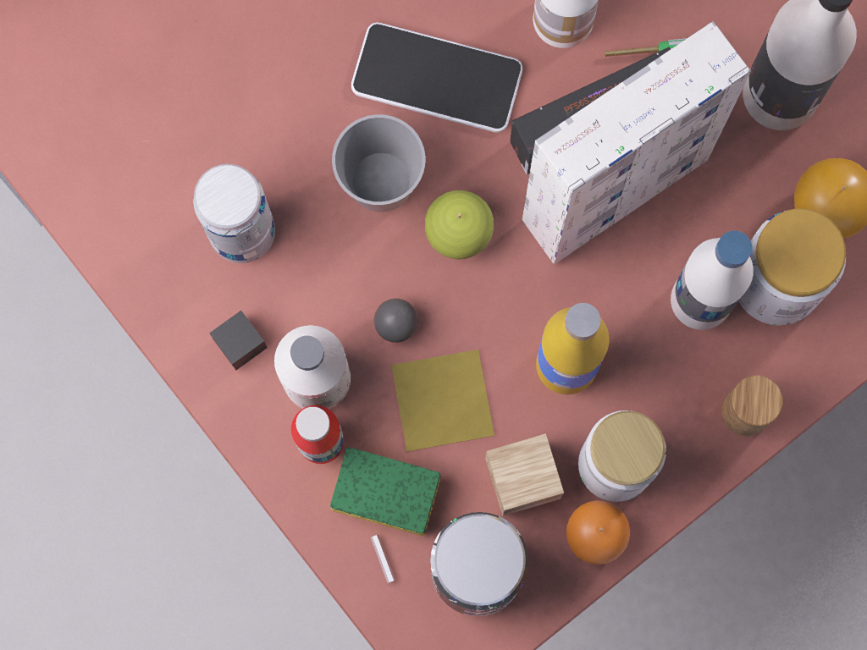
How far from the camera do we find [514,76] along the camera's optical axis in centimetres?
201.5

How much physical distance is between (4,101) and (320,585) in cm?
89.4

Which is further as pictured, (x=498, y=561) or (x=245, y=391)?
(x=245, y=391)

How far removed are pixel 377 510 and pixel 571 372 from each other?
0.765 feet

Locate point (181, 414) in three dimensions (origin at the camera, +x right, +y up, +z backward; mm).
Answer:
(-336, -119, -2697)

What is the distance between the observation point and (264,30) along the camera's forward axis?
2033 mm

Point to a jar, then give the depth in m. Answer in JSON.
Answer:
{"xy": [793, 266], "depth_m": 1.842}

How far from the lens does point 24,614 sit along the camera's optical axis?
2650mm

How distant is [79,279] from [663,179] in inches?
41.61

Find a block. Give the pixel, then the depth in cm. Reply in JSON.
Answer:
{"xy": [238, 340], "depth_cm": 193.7}

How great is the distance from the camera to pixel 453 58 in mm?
2018

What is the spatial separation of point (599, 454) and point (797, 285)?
0.24 m

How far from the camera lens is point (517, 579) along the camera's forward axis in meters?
1.79

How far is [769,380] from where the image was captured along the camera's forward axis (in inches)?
74.39

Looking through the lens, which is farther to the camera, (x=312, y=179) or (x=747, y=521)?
(x=747, y=521)

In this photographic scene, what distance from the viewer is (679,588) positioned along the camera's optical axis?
265.2 cm

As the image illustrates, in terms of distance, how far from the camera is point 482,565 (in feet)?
5.87

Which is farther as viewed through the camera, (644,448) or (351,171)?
(351,171)

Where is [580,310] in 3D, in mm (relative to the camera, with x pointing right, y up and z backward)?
(127, 13, -1744)
